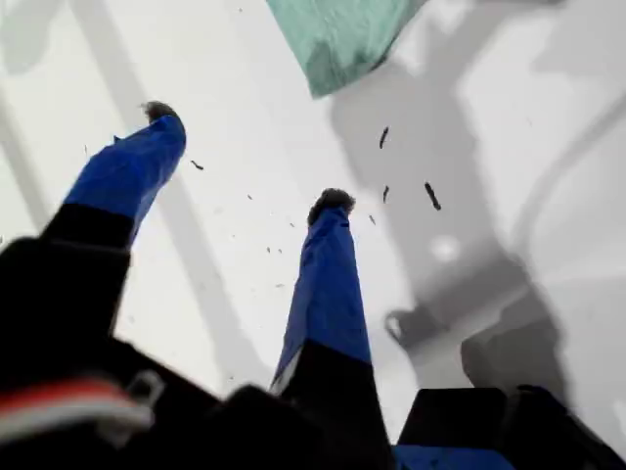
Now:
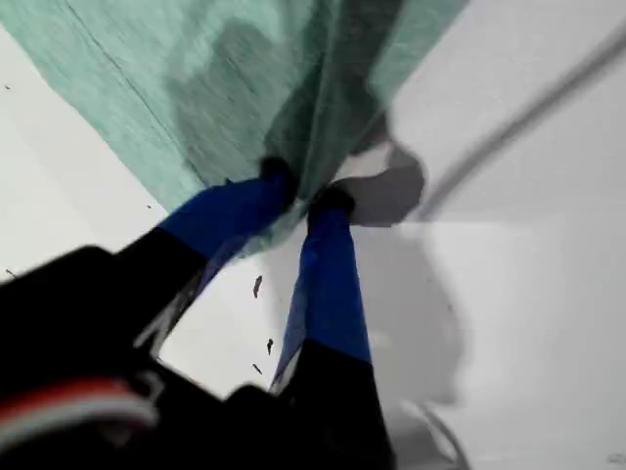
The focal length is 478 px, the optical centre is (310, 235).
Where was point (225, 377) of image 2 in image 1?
[369, 252]
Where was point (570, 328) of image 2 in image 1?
out of view
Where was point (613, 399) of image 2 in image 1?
out of view
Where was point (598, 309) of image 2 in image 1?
out of view
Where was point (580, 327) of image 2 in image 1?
out of view
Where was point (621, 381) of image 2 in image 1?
out of view
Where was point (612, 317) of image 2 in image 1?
out of view
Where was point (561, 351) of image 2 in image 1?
out of view
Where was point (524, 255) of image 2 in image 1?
out of view
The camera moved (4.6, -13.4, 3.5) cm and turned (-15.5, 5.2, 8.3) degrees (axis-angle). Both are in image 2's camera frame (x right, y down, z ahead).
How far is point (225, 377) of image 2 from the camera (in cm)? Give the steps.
In image 1: (369, 252)
Lens distortion: small
With the camera's turn undone = (369, 252) rotated by (15.5, -5.2, -8.3) degrees = (319, 115)
Disparity in y = 115 - 377 = -262 px
Pixels from centre = 115 - 235 = -120 px
Depth = (focal length * move down - pixels from centre * move ahead) / disparity = (478 * (-13.4) - (-120) * 3.5) / (-262) = (-6405.2 - (-420)) / (-262) = -5985.2 / (-262) = 22.8 cm
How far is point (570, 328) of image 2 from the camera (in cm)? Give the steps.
In image 1: out of view, so can't triangulate
Depth ≈ 15.1 cm
